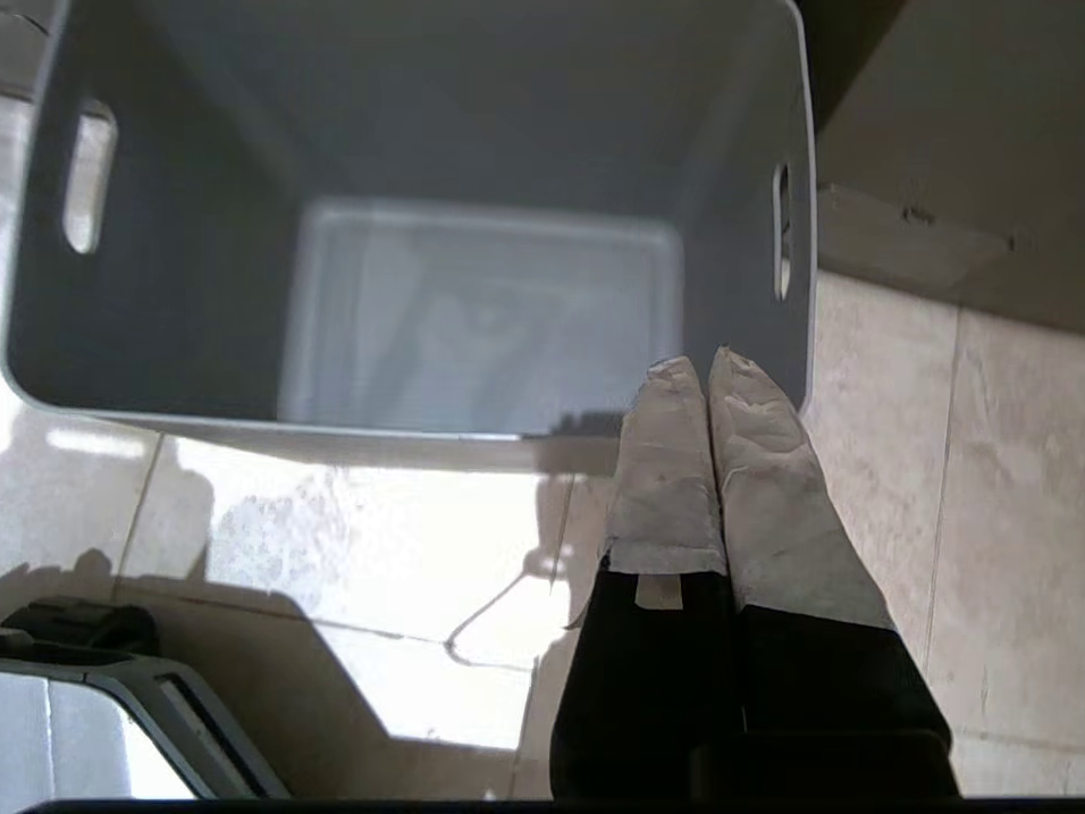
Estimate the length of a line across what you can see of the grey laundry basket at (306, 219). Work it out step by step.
Physical size ≈ 37.9 cm
Endpoints: (22, 219), (813, 219)
Size in the image = 813 - 22 = 791 px
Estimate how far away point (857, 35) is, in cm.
41.3
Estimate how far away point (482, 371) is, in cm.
63.7
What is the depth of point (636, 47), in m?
0.45
